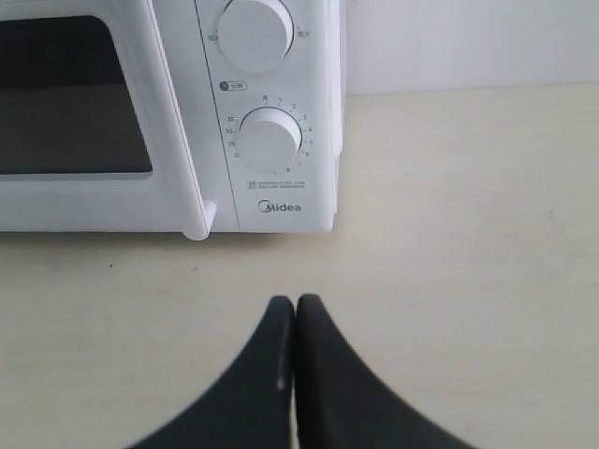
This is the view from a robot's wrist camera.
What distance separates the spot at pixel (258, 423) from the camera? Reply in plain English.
Its depth is about 2.5 inches.
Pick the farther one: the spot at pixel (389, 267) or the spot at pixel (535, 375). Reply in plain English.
The spot at pixel (389, 267) is the more distant one.
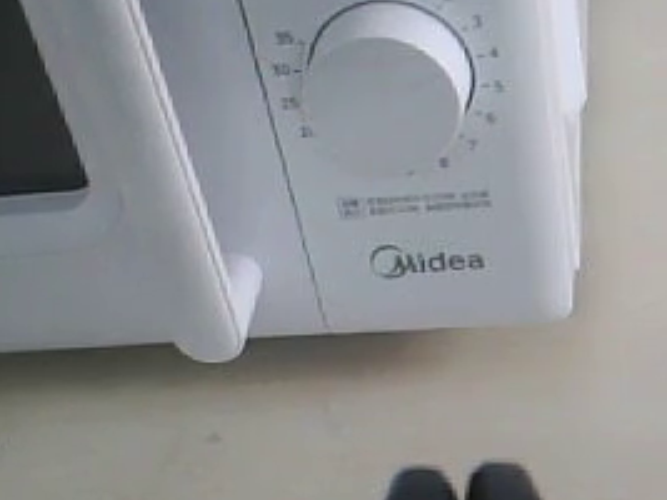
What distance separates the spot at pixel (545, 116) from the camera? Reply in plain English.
Its depth is about 13.6 inches.
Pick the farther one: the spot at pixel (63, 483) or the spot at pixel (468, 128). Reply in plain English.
The spot at pixel (63, 483) is the more distant one.
